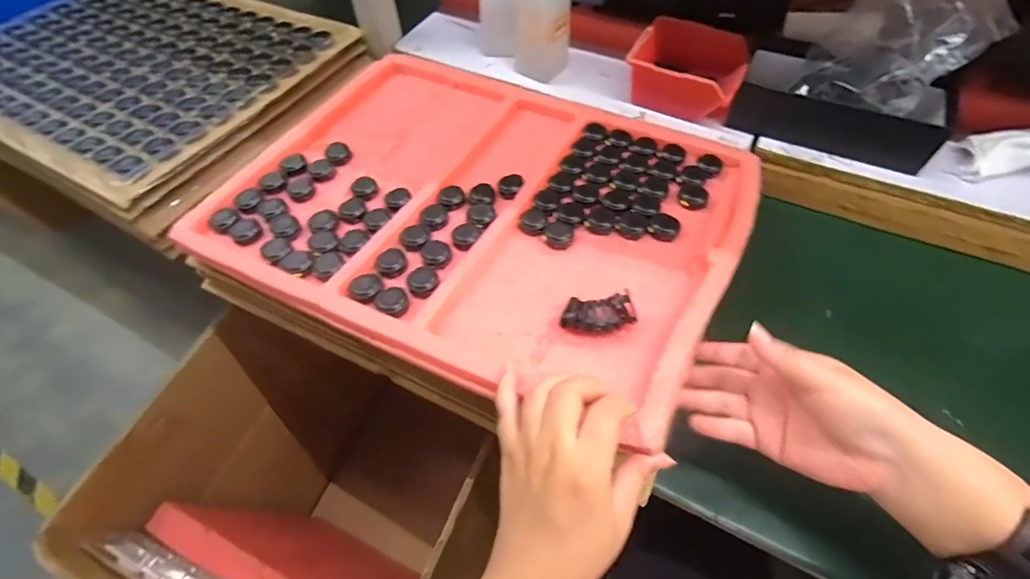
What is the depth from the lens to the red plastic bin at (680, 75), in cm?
56.3
